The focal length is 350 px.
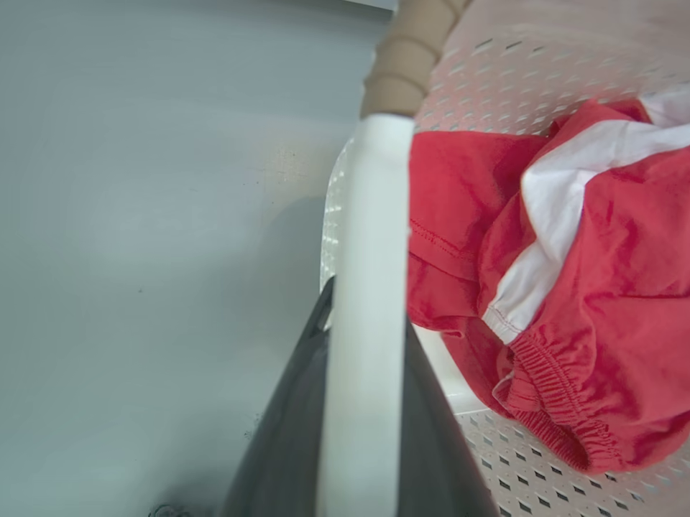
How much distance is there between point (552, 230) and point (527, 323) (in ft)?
0.15

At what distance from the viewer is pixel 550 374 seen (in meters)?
0.17

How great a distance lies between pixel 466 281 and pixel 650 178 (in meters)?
0.10

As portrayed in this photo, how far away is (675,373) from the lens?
0.528 feet

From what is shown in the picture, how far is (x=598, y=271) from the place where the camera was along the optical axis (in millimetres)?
164

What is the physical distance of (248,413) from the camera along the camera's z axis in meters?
0.34

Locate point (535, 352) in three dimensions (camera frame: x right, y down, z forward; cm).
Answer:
(9.6, 4.7, 17.0)

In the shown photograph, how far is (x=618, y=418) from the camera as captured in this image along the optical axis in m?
0.16

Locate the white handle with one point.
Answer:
(369, 216)

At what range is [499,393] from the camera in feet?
0.64

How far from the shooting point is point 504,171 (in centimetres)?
18.7

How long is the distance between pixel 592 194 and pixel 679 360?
0.313 ft

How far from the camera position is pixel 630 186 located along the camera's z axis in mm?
160

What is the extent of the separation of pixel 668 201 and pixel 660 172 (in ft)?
0.05

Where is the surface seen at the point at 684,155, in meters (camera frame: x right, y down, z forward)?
(0.156, -0.048, 0.152)
